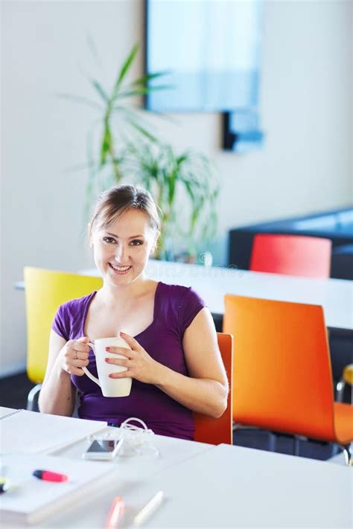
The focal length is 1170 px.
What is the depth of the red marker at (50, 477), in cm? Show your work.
Edge pixels: (32, 473), (67, 480)
True size across the view ≈ 6.3 cm
Size in the image = √((67 - 32)² + (480 - 473)²) = 36 px
Depth = focal length × true size / size in the image = 1170 × 6.3 / 36 = 204.8 cm
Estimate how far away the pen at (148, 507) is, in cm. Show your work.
Edge pixels: (164, 494), (133, 526)
True size across the view ≈ 7.7 cm
Size in the image = √((164 - 133)² + (526 - 494)²) = 45 px
Depth = focal length × true size / size in the image = 1170 × 7.7 / 45 = 200.2 cm
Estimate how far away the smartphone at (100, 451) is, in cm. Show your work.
Edge pixels: (86, 449), (119, 450)
True size across the view ≈ 6.4 cm
Size in the image = √((119 - 86)² + (450 - 449)²) = 33 px
Depth = focal length × true size / size in the image = 1170 × 6.4 / 33 = 226.9 cm
